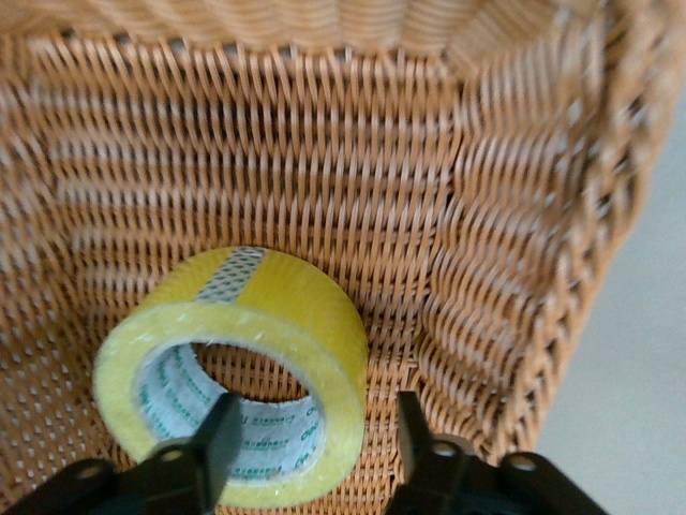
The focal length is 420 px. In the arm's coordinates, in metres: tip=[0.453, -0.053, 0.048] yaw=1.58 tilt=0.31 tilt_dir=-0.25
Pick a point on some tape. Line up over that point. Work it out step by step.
Tape: at (263, 300)
Where the gripper would land: (318, 410)
Offset right in the picture ≈ -0.019 m
Offset up in the picture ≈ 0.046 m
Picture right, in the arm's axes = (cos(yaw), sin(yaw)) = (cos(1.58), sin(1.58)) = (-0.009, 1.000)
Picture up, in the arm's axes = (-sin(yaw), cos(yaw)) = (-1.000, -0.009)
Move = offset right × picture right + offset up × picture up = -0.019 × (-0.009, 1.000) + 0.046 × (-1.000, -0.009) = (-0.046, -0.019) m
Target = tip + move = (0.453, -0.053) + (-0.046, -0.019) = (0.407, -0.072) m
Length of the move = √((-0.046)² + (-0.019)²) = 0.050 m
Lined up before moving (within 0.02 m)? 0.050 ≥ 0.02, so no
